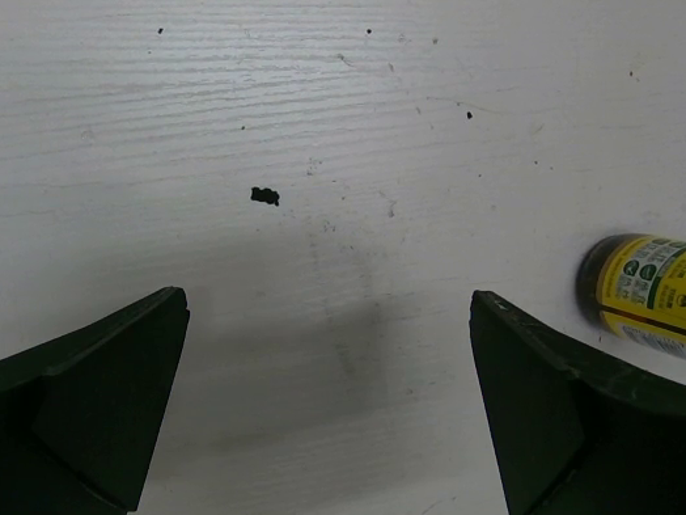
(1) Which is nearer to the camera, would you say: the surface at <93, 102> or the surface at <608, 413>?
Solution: surface at <608, 413>
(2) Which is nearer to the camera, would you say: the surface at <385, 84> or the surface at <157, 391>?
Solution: surface at <157, 391>
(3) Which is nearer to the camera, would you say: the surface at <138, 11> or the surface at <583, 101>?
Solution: surface at <138, 11>
